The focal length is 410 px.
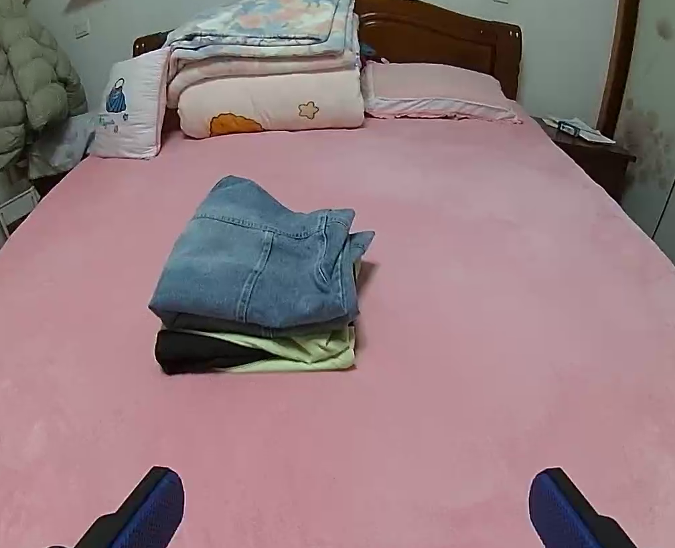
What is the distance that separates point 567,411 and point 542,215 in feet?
1.869

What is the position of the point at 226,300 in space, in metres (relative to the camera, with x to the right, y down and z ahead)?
(-0.137, 0.029, 0.501)

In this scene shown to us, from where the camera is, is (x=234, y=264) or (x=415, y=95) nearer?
(x=234, y=264)

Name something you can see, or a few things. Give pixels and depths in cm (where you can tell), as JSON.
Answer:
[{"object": "pink bed", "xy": [420, 436], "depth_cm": 43.7}, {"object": "puffy jacket", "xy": [21, 88]}, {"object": "small white cushion", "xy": [128, 104], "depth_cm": 122.5}, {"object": "pale green garment", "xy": [301, 349], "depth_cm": 52.7}, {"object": "wooden headboard", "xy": [440, 35], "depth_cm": 162.4}, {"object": "pink pillow", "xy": [434, 92], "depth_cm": 151.6}]

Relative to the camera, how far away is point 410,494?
376 millimetres

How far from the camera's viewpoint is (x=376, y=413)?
468 mm

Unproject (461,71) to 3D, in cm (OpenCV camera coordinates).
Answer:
(51.8, -91.6, 161.6)

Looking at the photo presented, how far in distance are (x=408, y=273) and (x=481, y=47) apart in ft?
4.963

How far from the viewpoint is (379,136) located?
1295mm

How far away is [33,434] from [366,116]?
145.0 cm

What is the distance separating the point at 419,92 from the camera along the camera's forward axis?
4.986 feet

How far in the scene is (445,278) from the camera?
0.690m

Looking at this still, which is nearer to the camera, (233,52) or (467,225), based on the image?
(467,225)

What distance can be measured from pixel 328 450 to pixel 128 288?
1.631ft

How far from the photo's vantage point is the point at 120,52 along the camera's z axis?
1728 mm

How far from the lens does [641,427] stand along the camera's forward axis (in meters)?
0.421

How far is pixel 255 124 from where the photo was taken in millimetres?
1332

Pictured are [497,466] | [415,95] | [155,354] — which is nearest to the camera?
[497,466]
